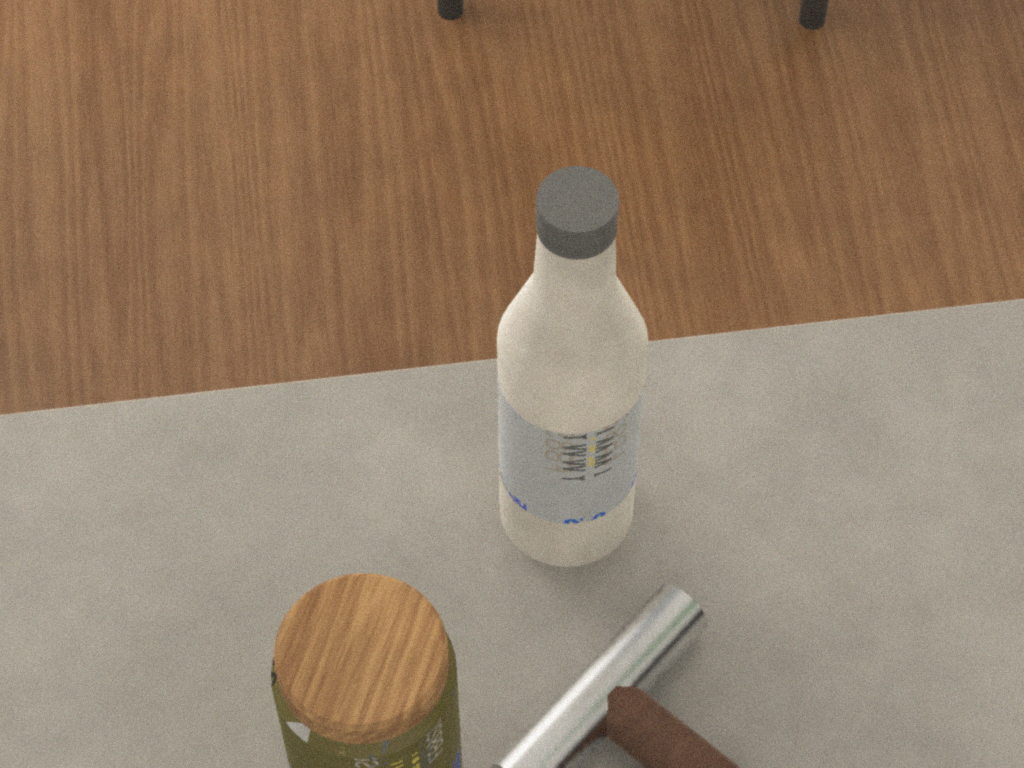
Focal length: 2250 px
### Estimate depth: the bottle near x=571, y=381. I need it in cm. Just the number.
87.0

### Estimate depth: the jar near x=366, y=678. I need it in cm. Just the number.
80.7

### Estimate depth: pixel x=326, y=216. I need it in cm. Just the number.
222.7

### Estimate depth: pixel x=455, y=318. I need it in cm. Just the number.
216.2

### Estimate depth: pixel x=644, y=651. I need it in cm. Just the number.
94.3

